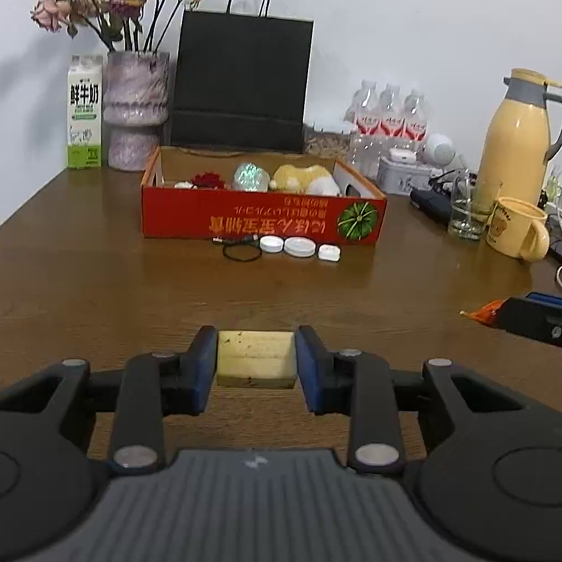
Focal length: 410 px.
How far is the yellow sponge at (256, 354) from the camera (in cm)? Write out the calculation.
Real span ~ 2.0 cm
Endpoints: (256, 386), (257, 331)
Apparent span = sqrt((257 - 256)**2 + (386 - 331)**2) = 55 px
Depth = focal length * real span / apparent span = 410 * 2.0 / 55 = 14.9 cm
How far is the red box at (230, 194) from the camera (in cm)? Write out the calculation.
Real span ~ 32.5 cm
Endpoints: (141, 191), (386, 201)
Apparent span = sqrt((386 - 141)**2 + (201 - 191)**2) = 245 px
Depth = focal length * real span / apparent span = 410 * 32.5 / 245 = 54.4 cm
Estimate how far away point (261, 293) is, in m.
0.435
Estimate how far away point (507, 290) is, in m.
0.487
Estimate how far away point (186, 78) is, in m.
0.742
